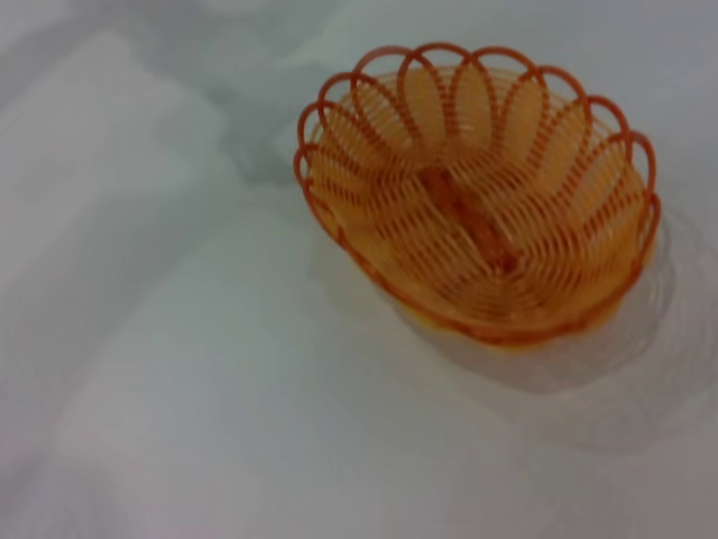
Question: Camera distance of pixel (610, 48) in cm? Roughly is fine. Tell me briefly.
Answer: Pixel (610, 48) sits about 42 centimetres away.

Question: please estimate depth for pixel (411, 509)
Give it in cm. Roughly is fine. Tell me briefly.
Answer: I'd estimate 26 centimetres.

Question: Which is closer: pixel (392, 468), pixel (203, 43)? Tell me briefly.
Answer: That's pixel (392, 468).

